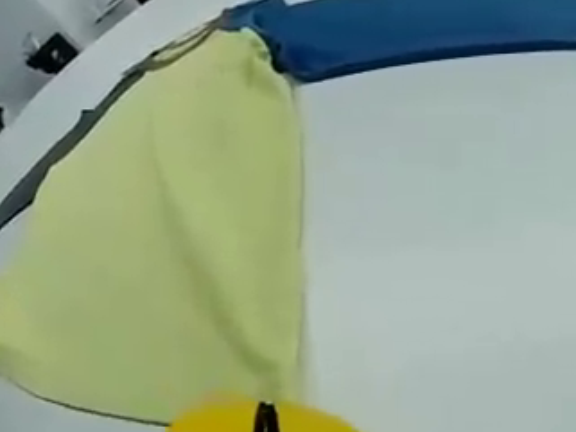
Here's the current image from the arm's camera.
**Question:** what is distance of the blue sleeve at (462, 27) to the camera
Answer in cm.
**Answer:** It's 20.0 centimetres away.

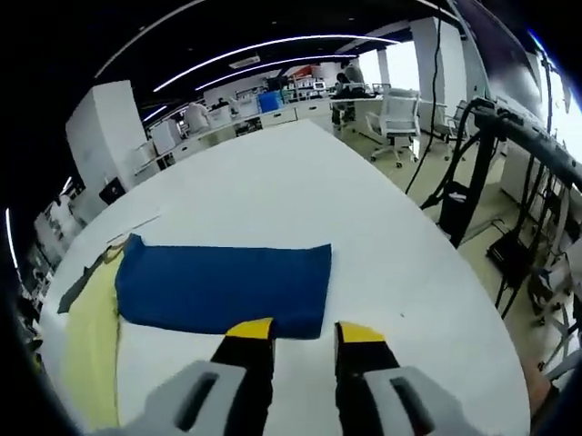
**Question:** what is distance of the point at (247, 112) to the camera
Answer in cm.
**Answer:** It's 189.2 centimetres away.

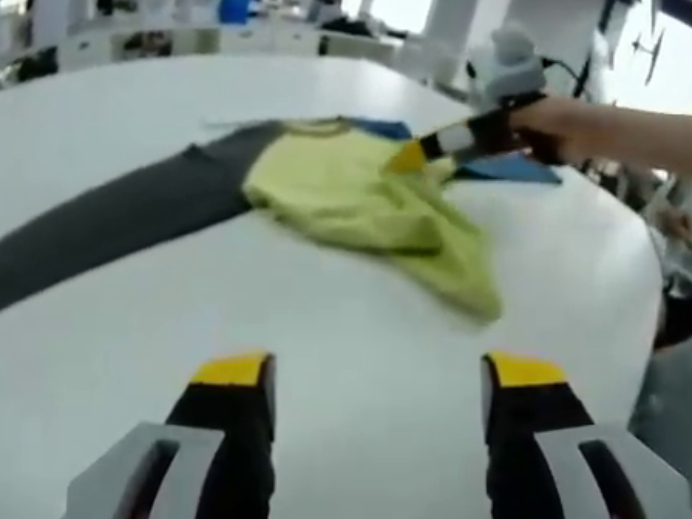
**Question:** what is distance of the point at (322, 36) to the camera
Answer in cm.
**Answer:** It's 224.9 centimetres away.

